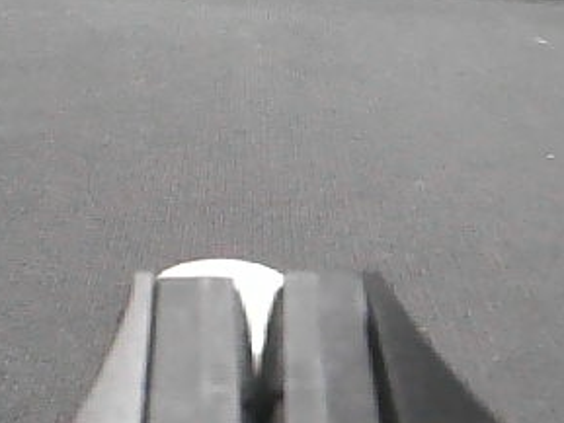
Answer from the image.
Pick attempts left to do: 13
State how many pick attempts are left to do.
13 pick attempts
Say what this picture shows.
A gripper with two grey fingers is over a plain grey, carpet-like surface, with a white rounded object partly hidden behind the fingers.
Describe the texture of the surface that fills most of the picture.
It has a fine, speckled, fabric-like texture.
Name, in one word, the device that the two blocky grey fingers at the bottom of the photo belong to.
Gripper
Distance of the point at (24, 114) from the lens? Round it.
approximately 23 inches
